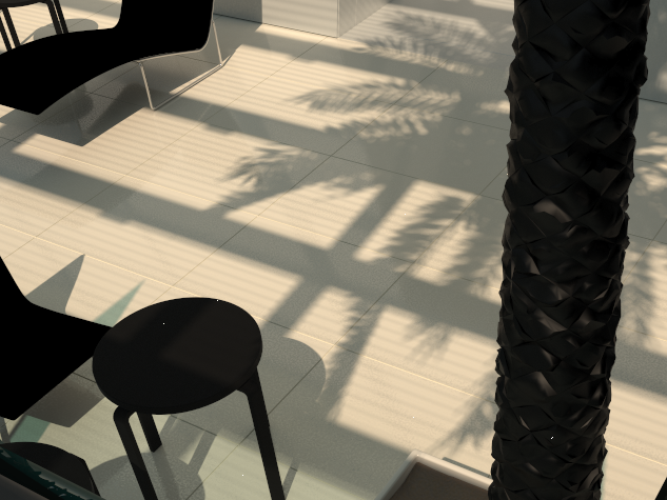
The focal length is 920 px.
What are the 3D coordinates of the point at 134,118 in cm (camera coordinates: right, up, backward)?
(-147, 95, -723)

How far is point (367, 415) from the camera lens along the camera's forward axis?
4.39 metres

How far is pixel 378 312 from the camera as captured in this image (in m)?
5.04

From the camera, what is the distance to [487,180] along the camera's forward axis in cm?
605

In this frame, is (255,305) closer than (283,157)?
Yes

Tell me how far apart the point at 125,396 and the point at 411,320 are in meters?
1.88

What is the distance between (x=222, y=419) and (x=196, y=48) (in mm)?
3863

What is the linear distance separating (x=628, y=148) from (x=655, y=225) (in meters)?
3.95

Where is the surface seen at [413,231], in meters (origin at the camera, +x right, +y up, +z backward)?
(0.49, 0.11, -5.66)

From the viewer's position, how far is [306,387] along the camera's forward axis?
4.60 meters

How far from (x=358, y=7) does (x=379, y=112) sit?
5.40 feet

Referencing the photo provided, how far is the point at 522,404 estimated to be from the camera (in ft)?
6.88

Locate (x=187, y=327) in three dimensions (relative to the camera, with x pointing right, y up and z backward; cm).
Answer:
(-60, -32, -384)

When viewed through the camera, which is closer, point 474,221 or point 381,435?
point 381,435

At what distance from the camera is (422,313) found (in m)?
5.00

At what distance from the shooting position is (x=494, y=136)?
651cm

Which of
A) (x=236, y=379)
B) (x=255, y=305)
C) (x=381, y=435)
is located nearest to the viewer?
(x=236, y=379)

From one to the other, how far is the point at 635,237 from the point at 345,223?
1744mm

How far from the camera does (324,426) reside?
14.3 feet

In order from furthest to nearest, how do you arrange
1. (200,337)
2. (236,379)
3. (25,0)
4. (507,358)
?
1. (25,0)
2. (200,337)
3. (236,379)
4. (507,358)

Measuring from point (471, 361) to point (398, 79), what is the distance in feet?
10.8

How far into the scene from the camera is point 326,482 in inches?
160
